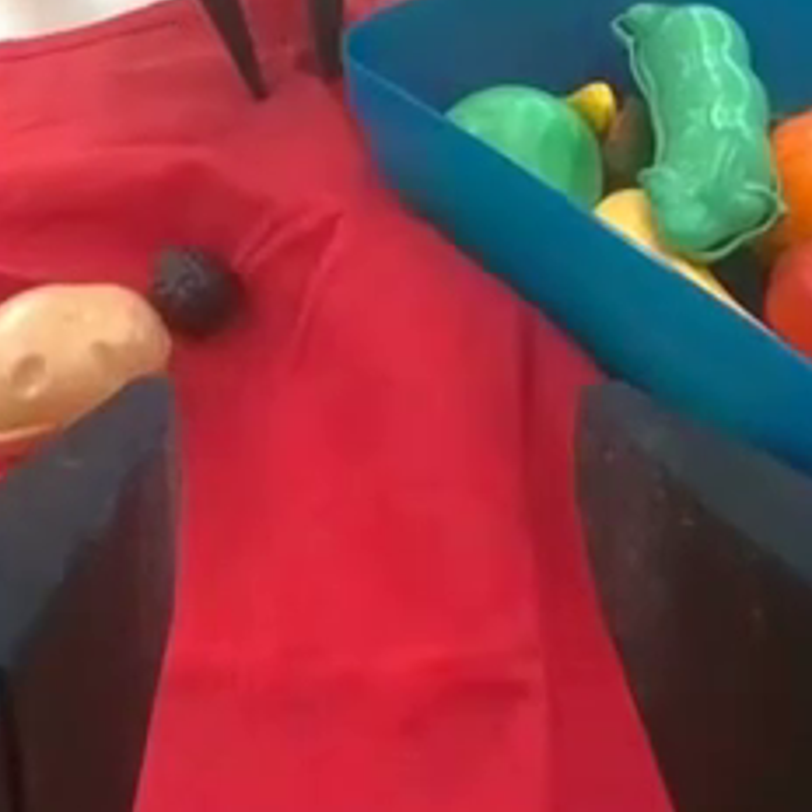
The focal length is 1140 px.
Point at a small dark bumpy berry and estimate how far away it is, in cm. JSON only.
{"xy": [197, 288], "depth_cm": 32.0}
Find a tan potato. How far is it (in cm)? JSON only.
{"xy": [71, 341], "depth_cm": 29.3}
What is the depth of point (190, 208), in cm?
36.9
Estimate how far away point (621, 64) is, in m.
0.39
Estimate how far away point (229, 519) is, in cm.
27.4
